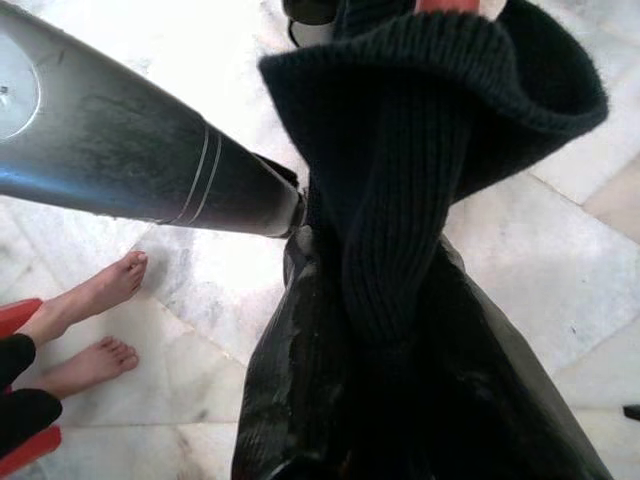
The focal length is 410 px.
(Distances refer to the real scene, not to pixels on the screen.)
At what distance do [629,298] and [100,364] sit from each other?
1.000m

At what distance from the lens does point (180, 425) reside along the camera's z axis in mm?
837

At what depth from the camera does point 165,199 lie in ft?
0.718

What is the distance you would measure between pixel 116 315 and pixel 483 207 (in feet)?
2.500

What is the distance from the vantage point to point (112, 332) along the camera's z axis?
0.851 m

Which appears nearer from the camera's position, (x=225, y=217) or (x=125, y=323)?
(x=225, y=217)

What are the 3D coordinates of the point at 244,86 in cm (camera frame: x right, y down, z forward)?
(-14.1, -27.8, 74.5)

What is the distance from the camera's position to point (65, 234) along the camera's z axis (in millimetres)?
844

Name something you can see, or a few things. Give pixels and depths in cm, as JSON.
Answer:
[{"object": "marble floor", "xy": [560, 260], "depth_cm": 69.2}]

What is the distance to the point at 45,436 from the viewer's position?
0.830 metres

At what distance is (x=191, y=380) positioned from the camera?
820 millimetres

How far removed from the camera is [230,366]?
0.797m

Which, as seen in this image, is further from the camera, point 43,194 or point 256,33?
point 256,33

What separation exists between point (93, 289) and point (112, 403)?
288 millimetres

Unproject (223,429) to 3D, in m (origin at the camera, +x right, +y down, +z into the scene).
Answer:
(-0.198, 0.397, 0.817)

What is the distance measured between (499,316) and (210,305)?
78.0 cm

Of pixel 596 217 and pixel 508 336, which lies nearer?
pixel 508 336

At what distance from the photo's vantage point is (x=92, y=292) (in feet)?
2.468
